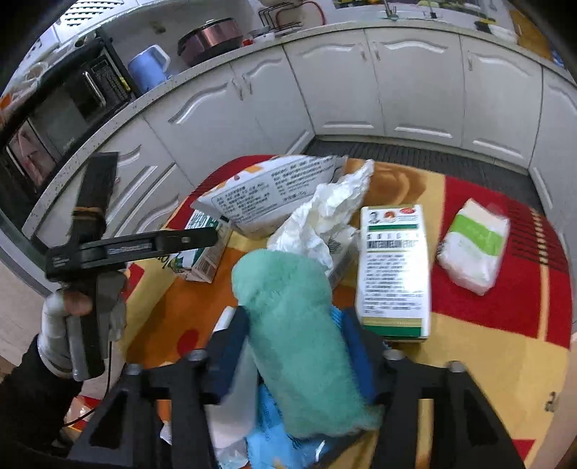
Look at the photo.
Q1. I want to know how far the surface at (194, 326) is from the camera.
A. 12 cm
B. 6 cm
C. 21 cm
D. 4 cm
A1. C

Q2. From where this photo was taken, how far away is the green-and-white tissue pack at pixel (474, 245)?
A. 13 cm
B. 22 cm
A2. A

Q3. Find how much deeper the surface at (282, 81) is than the surface at (239, 315) in this image.
A. 80 cm
B. 171 cm
A3. A

